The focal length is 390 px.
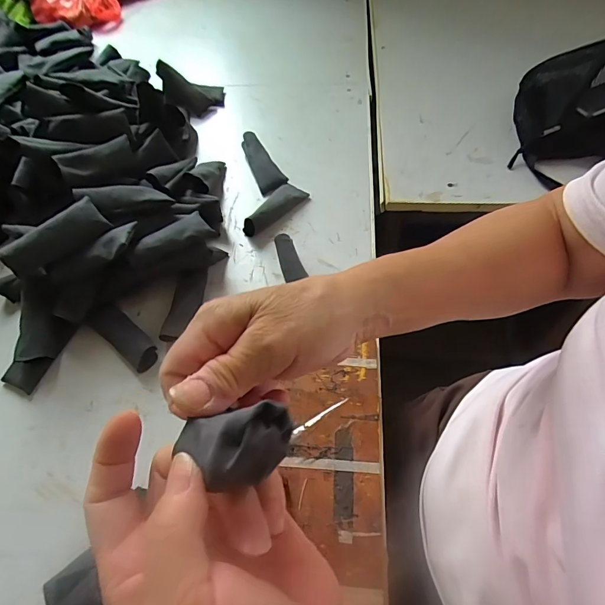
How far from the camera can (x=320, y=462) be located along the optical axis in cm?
37.4

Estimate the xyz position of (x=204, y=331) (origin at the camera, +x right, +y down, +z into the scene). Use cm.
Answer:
(-4.7, 1.4, 18.9)

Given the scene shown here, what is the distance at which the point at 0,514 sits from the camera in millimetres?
377

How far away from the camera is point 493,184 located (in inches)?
22.19

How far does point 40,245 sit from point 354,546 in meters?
0.42

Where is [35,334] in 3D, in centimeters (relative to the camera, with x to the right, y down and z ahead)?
(-29.6, 3.5, 43.4)

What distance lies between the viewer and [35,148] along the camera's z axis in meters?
0.43

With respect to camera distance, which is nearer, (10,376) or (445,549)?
(445,549)

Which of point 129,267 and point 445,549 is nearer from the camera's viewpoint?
point 445,549

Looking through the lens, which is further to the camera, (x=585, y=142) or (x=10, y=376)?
(x=585, y=142)

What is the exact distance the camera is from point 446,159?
59.0cm

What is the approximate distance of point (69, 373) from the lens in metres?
0.45

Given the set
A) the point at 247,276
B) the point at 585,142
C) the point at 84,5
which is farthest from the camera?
the point at 84,5

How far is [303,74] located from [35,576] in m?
0.84

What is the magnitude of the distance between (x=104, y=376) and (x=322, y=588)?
0.37 meters

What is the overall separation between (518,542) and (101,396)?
40.6 cm

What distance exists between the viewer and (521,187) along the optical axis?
1.802 ft

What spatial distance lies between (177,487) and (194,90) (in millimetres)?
702

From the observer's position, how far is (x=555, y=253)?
0.27 meters

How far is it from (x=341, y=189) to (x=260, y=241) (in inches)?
5.78

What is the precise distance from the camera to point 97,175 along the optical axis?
0.47m

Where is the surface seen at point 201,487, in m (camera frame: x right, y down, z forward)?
(-0.037, 0.068, 0.144)

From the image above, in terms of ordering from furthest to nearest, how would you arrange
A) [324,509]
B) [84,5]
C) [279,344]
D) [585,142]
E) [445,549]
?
[84,5]
[585,142]
[324,509]
[445,549]
[279,344]
